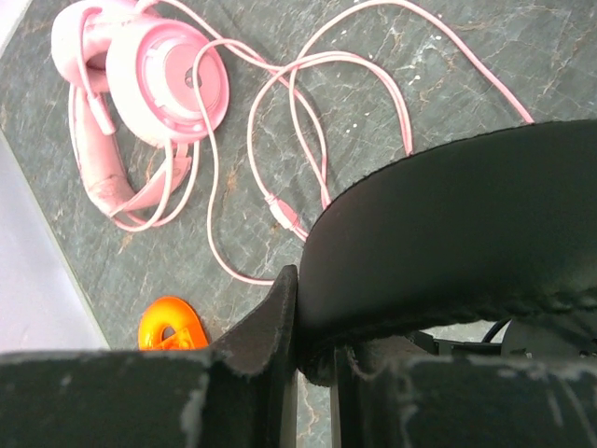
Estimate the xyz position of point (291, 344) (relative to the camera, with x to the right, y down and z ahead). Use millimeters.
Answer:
(-1, 28, 92)

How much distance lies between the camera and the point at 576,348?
159 mm

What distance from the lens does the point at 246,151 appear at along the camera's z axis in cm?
38.6

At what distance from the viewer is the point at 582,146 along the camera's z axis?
0.060 meters

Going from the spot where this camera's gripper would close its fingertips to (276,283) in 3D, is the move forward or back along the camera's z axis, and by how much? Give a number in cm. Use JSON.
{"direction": "back", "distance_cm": 2.3}

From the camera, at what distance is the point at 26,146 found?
0.553m

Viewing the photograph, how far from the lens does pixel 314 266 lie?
0.314 feet

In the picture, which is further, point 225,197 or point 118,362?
point 225,197

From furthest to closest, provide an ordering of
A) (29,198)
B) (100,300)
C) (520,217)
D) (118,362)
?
(29,198) → (100,300) → (520,217) → (118,362)

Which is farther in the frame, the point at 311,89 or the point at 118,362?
the point at 311,89

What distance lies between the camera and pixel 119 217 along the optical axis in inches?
18.62

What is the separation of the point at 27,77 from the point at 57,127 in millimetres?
89

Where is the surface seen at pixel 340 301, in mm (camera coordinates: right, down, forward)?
(9, 16, 84)

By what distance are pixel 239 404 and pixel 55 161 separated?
1.894 ft

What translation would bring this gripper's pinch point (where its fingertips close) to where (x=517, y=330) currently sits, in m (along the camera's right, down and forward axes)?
(0.091, 0.028, 0.023)

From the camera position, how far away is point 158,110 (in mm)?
326

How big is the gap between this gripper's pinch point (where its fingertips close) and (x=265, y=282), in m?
0.238

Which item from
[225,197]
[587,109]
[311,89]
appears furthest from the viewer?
[225,197]

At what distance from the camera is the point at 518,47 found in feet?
0.889

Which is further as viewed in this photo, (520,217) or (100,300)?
(100,300)

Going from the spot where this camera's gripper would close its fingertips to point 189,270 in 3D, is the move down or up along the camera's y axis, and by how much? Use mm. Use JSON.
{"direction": "down", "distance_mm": 30}

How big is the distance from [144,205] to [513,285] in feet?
1.260

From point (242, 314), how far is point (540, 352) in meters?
0.288

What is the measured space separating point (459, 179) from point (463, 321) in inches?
0.96

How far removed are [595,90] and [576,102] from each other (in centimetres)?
1.2

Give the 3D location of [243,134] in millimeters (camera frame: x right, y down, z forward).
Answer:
(-51, -84, 386)

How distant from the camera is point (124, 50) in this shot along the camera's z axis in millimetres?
312
